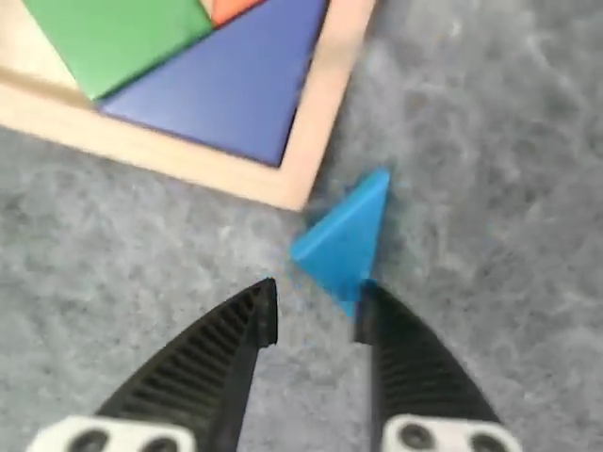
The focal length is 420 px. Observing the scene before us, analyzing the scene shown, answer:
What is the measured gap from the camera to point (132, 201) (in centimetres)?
12.7

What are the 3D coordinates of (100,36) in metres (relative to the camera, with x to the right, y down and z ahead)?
(-0.050, -0.045, 0.101)

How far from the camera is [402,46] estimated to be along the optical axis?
0.367ft

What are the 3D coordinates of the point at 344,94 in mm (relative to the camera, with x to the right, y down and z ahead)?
(9, -36, 117)

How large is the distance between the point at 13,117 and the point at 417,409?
0.394 feet

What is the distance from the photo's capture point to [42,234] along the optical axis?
5.18 inches

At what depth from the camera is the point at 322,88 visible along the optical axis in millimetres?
107

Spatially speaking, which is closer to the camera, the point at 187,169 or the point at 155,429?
the point at 155,429

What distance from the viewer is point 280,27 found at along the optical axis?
10.2cm

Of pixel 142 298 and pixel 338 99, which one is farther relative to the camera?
pixel 142 298

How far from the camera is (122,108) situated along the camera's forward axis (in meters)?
0.108

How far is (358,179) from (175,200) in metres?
0.055

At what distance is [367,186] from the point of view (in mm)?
119

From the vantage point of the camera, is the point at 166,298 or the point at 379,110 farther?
the point at 166,298

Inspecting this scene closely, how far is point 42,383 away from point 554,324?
6.94 inches

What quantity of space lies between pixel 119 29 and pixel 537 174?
0.382 feet

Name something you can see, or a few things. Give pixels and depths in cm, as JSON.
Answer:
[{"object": "light blue triangle", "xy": [344, 240], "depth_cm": 12.0}]

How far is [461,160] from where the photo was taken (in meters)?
0.121
